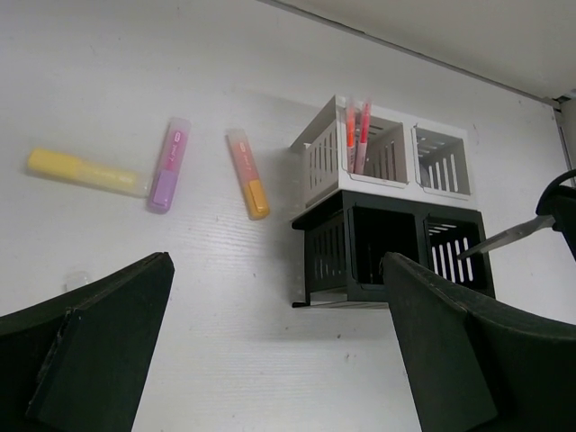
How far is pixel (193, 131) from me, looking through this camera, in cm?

Looks like 43.7 centimeters.

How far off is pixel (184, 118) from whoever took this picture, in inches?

It's 17.2 inches away.

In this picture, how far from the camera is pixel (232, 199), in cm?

43.3 centimeters, roughly.

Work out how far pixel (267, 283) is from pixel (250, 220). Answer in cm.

Somewhere around 7.8 centimeters.

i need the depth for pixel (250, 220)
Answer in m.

About 0.435 meters.

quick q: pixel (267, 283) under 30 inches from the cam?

Yes

